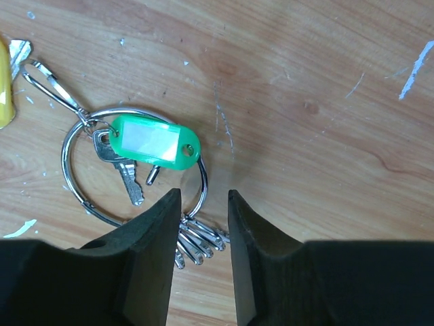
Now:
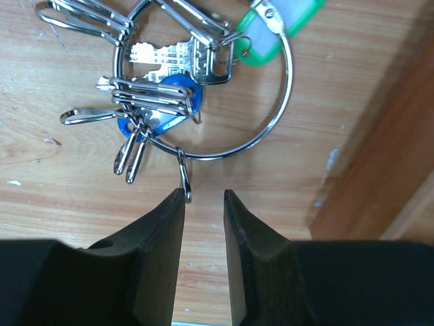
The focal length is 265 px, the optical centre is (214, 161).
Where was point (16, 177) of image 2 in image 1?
hidden
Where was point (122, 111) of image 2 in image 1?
moved
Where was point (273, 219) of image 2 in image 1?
hidden
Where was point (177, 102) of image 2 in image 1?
moved
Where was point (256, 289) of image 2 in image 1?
on the gripper
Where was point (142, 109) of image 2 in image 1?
moved
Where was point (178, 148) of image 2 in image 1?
moved
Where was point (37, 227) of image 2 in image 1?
hidden
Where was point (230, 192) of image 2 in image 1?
on the gripper
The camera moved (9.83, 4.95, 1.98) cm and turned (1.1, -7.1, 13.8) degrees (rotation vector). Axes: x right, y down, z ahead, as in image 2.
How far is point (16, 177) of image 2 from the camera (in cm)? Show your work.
Match in image 1: hidden, so can't triangulate
Depth by eye ≈ 16.1 cm
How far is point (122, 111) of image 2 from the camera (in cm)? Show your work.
Match in image 1: it moved, so can't triangulate
Depth by eye ≈ 13.1 cm
